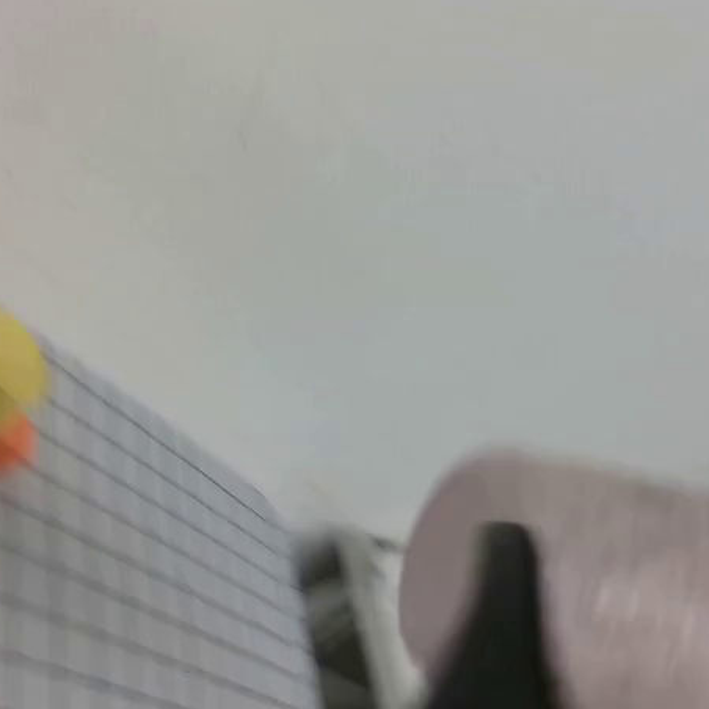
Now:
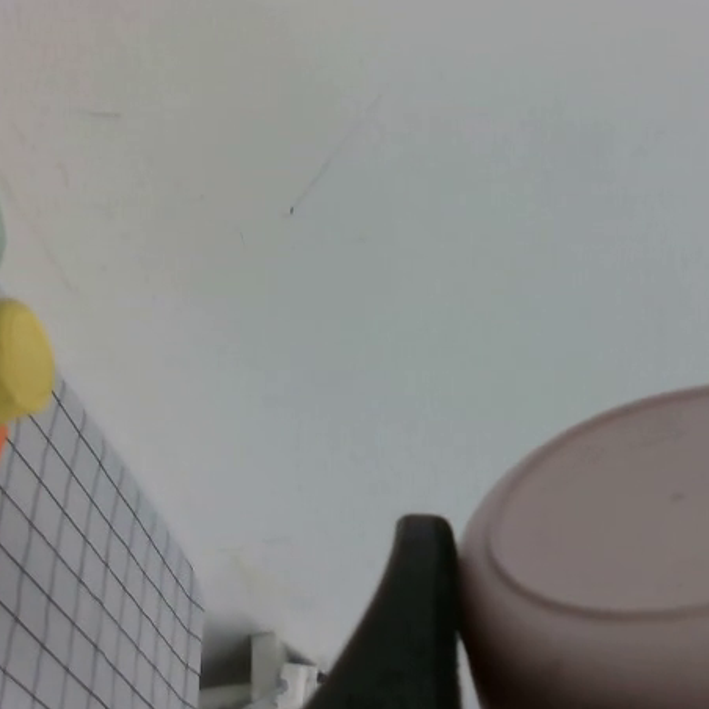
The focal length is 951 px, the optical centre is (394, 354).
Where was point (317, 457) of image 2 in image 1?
[342, 360]
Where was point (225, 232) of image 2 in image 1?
[179, 169]
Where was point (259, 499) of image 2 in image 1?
[300, 415]
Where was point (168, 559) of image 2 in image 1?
[234, 493]
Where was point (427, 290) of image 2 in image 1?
[396, 167]
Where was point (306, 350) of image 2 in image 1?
[297, 261]
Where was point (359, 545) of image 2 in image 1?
[409, 429]
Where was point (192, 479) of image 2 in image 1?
[230, 414]
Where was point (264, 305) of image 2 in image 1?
[241, 229]
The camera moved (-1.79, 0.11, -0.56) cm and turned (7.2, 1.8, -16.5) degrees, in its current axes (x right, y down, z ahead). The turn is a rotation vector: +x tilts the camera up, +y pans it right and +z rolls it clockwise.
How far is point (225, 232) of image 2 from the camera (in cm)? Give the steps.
Same point in image 1: (179, 169)
Lens distortion: small
Corrected for the turn = (179, 169) rotated by (-7.2, -1.8, 16.5) degrees = (196, 232)
Parallax in x = 196 - 225 = -29 px
Pixels from centre = 196 - 394 = -198 px
Depth = (focal length * move right - pixels from centre * move ahead) / parallax = (951 * (-1.79) - (-198) * (-0.56)) / (-29) = (-1702.29 - 110.88) / (-29) = -1813.17 / (-29) = 62.5 cm
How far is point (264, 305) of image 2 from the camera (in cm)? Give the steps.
Same point in image 1: (241, 229)
Lens distortion: small
Corrected for the turn = (241, 229) rotated by (-7.2, -1.8, 16.5) degrees = (237, 305)
Parallax in x = 237 - 264 = -27 px
Pixels from centre = 237 - 394 = -157 px
Depth = (focal length * move right - pixels from centre * move ahead) / parallax = (951 * (-1.79) - (-157) * (-0.56)) / (-27) = (-1702.29 - 87.92) / (-27) = -1790.21 / (-27) = 66.3 cm
